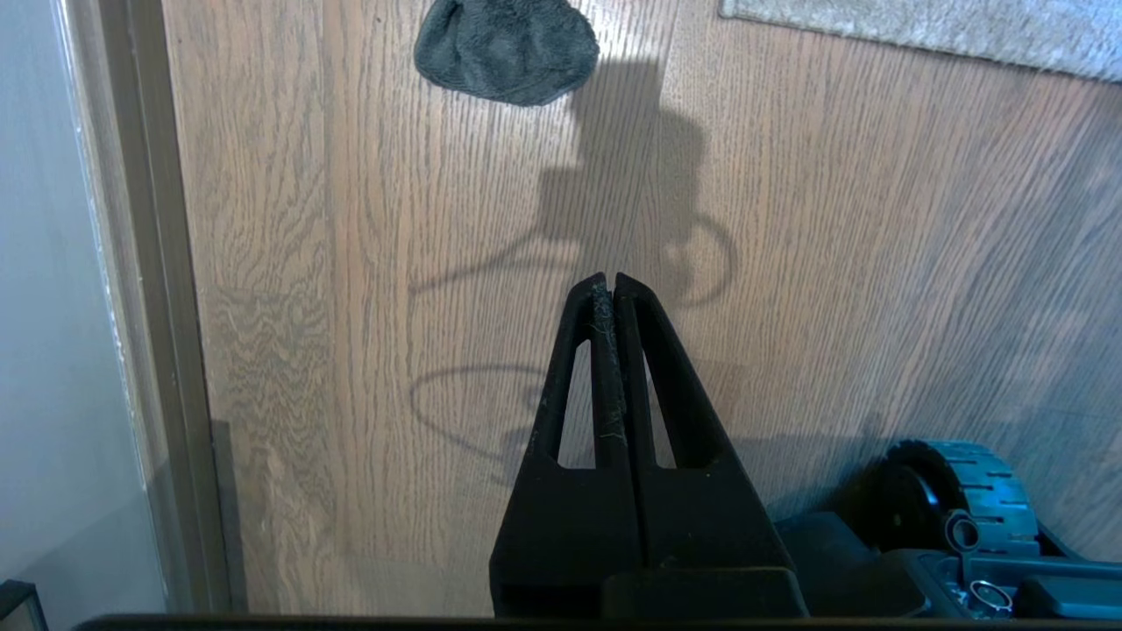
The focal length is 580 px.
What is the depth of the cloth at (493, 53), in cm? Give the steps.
Physical size ≈ 13.1 cm
Edges: (414, 53), (599, 53)
Apparent size = 599 - 414 = 185 px
Distance from the camera = focal length · physical size / apparent size = 580 · 13.1 / 185 = 41.1 cm
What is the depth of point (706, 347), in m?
0.518
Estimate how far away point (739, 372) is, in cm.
52.7
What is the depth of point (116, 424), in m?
0.465
